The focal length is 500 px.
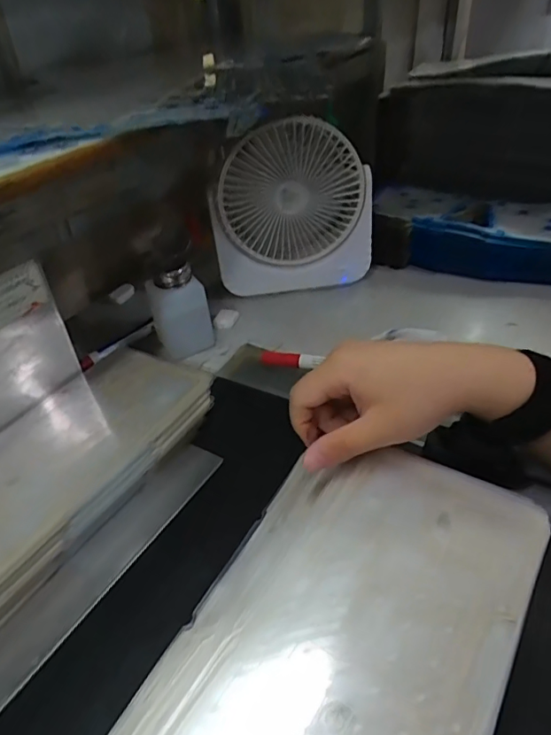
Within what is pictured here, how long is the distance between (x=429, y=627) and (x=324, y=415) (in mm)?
152

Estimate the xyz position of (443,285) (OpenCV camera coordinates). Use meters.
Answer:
(0.218, -0.106, 0.647)

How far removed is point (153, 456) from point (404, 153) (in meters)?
0.563

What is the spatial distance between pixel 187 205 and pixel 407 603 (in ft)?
2.033

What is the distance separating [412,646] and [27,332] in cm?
37.0

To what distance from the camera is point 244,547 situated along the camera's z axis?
1.172ft

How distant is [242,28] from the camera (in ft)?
2.393

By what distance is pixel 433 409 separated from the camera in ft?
1.064

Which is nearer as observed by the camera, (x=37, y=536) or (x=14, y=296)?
(x=37, y=536)

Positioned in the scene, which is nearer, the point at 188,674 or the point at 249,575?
the point at 188,674

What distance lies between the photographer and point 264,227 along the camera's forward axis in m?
0.601

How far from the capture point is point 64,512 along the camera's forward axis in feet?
1.184

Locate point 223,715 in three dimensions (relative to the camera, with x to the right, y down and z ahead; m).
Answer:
(-0.025, 0.168, 0.240)

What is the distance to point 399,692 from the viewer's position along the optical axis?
0.246m

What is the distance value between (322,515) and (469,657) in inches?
4.64

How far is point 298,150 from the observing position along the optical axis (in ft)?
1.771

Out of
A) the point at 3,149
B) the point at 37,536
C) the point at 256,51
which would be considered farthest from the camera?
the point at 256,51

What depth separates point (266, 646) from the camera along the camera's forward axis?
267 millimetres

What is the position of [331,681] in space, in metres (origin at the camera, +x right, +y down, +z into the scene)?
(0.028, 0.157, 0.250)

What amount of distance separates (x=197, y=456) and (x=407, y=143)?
539 millimetres

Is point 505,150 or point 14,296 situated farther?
point 505,150

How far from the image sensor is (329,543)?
1.047 feet

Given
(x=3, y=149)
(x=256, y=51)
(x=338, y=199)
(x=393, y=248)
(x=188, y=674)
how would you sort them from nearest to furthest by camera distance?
(x=188, y=674)
(x=3, y=149)
(x=338, y=199)
(x=393, y=248)
(x=256, y=51)
